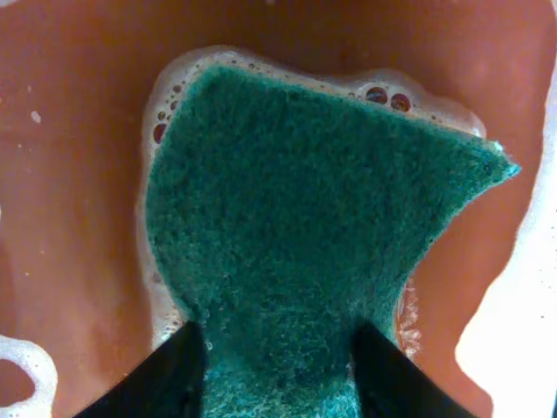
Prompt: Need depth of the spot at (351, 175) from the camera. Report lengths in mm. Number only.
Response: 79

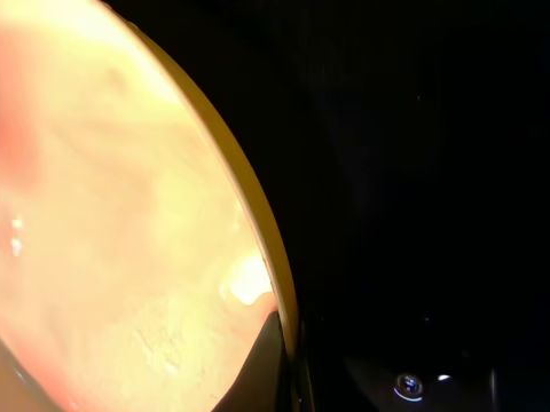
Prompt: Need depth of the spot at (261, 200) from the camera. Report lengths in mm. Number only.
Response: 89

